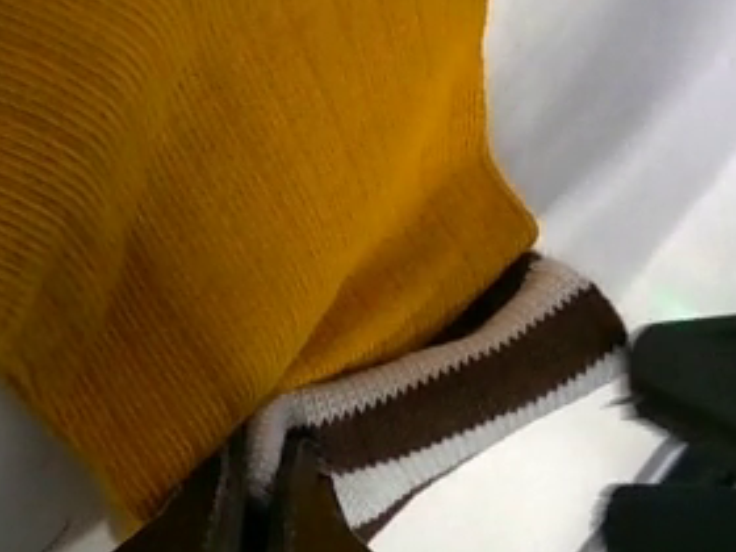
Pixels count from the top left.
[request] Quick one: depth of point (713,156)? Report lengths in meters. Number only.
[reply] 0.263
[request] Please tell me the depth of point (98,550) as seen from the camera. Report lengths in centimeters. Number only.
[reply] 14.0
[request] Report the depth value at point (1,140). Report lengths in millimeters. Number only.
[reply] 90
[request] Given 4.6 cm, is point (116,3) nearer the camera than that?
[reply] no
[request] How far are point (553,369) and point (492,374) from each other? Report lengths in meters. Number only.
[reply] 0.009
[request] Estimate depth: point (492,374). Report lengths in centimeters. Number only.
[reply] 15.1
